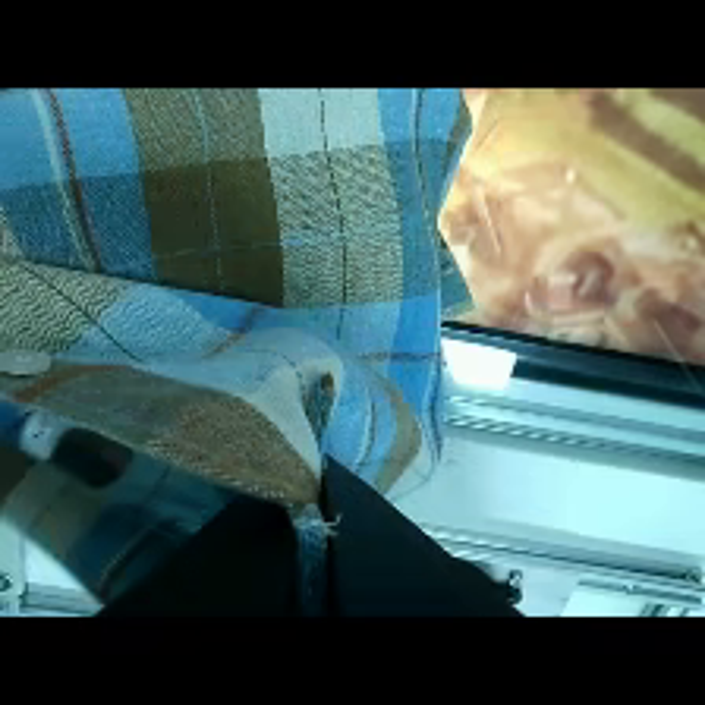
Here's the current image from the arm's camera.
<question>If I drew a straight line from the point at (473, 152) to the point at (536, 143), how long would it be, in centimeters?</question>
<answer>2.9 cm</answer>
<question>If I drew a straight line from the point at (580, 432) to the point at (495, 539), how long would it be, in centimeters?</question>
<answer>9.7 cm</answer>
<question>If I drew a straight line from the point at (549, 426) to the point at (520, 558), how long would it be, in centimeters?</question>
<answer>10.9 cm</answer>
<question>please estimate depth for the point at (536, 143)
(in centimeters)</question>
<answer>34.0 cm</answer>
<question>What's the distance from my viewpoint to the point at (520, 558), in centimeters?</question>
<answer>48.9 cm</answer>
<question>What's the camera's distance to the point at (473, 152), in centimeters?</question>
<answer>34.3 cm</answer>
